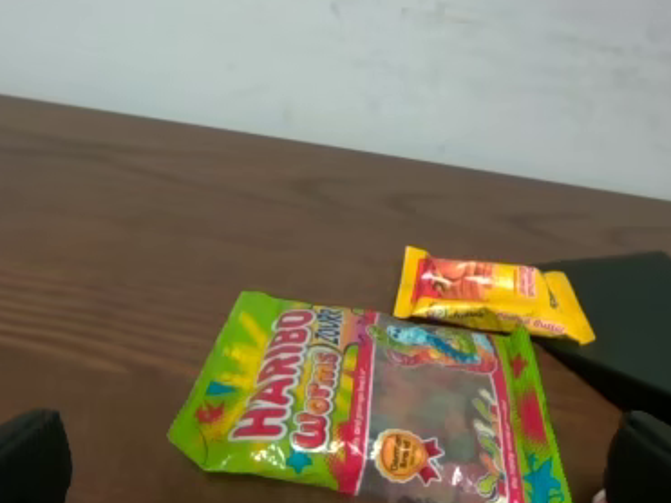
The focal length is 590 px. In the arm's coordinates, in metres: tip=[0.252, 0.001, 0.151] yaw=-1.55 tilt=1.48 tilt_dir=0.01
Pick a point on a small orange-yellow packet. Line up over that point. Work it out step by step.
Small orange-yellow packet: at (500, 297)
Spot straight below the gripper: below the picture
Gap right in the picture ~ 0.128 m
Gap up in the picture ~ 0.238 m
Picture right, in the arm's axes = (cos(yaw), sin(yaw)) = (cos(-1.55), sin(-1.55)) = (0.021, -1.000)
Picture up, in the arm's axes = (-sin(yaw), cos(yaw)) = (1.000, 0.021)
Move = gap right * picture right + gap up * picture up = 0.128 * (0.021, -1.000) + 0.238 * (1.000, 0.021) = (0.241, -0.123) m
Target = tip + move = (0.252, 0.001) + (0.241, -0.123) = (0.493, -0.122) m
Length of the move = sqrt(0.241**2 + (-0.123)**2) = 0.271 m
Lined up before the move (within 0.02 m)? 0.271 >= 0.02, so no
